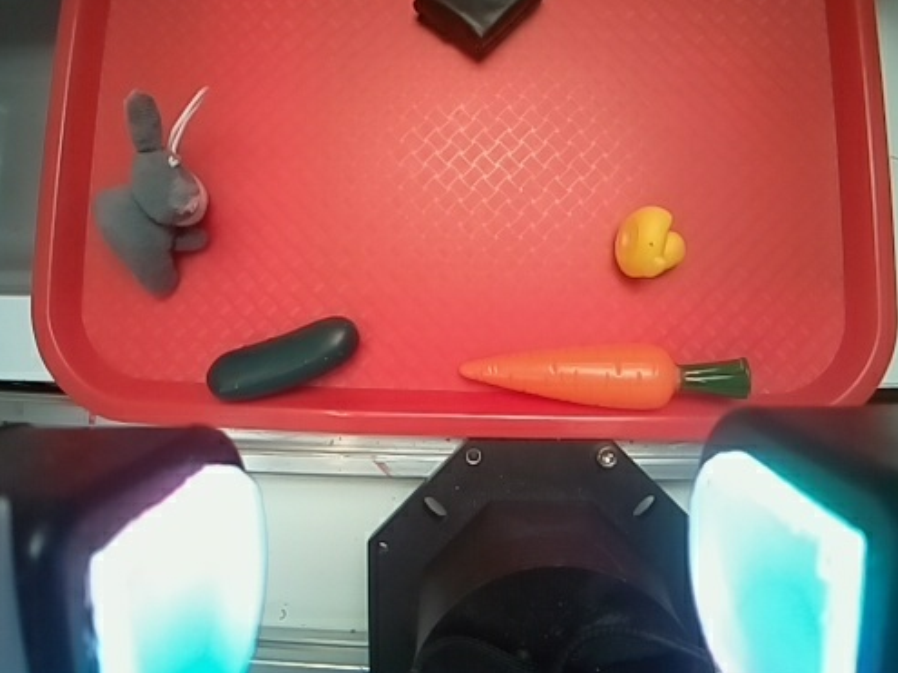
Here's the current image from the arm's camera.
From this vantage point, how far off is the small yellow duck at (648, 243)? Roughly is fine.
28 centimetres.
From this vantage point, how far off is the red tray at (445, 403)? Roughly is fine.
28 centimetres.
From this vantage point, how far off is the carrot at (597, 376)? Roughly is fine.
27 centimetres.
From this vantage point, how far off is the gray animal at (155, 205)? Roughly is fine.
27 centimetres.
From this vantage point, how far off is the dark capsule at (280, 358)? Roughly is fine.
27 centimetres.
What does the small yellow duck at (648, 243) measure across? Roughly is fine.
3 centimetres.
